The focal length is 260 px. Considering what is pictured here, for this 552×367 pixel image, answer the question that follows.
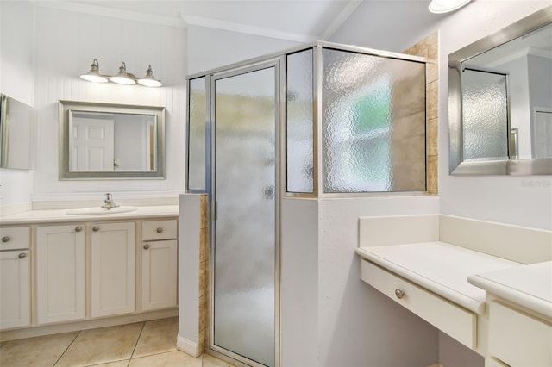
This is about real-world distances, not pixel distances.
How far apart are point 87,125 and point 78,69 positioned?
0.53 m

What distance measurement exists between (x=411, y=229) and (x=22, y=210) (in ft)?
9.90

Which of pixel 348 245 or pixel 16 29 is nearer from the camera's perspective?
pixel 348 245

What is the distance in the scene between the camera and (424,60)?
156 cm

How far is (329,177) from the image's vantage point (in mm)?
1365

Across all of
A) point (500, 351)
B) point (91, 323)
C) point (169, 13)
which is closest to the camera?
point (500, 351)

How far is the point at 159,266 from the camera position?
7.06 feet

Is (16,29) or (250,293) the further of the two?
(16,29)

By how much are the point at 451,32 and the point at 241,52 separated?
1.89 metres

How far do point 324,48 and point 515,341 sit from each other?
4.48 ft

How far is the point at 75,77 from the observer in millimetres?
2416

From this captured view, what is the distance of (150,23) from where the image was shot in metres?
2.54

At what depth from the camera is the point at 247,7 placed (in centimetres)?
234

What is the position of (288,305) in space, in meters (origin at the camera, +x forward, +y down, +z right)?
(1.43, 0.68, 0.07)

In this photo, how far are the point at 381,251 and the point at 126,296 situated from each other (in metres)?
1.99

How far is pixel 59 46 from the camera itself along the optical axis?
7.80 ft

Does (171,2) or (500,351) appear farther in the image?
(171,2)

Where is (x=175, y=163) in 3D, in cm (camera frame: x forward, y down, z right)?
(265, -21, -103)

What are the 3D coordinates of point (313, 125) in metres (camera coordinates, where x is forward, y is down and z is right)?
(1.35, -0.31, 0.20)

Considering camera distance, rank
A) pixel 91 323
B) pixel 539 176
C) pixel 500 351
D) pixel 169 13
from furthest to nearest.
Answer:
pixel 169 13, pixel 91 323, pixel 539 176, pixel 500 351

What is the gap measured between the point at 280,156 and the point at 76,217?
1.70 metres

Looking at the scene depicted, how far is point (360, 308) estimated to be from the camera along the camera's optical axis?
138 cm

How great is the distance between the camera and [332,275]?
1335mm
